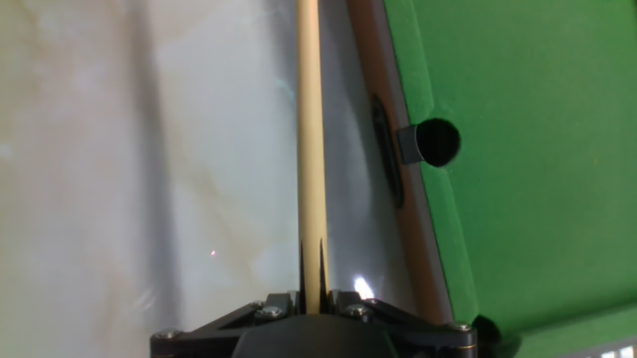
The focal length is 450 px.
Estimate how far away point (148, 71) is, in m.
0.351
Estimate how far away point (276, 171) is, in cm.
36.4
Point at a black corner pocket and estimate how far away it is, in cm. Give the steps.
Pixel: (436, 130)
Edge pixels: (433, 118), (444, 165)
Size in pixels = √((444 − 433)² + (165 − 118)²) = 48 px
Physical size ≈ 3.5 cm
Depth = focal length × physical size / size in pixels = 450 × 3.5 / 48 = 32.8 cm
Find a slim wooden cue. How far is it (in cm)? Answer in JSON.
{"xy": [311, 157], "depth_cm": 16.5}
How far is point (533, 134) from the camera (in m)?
0.322
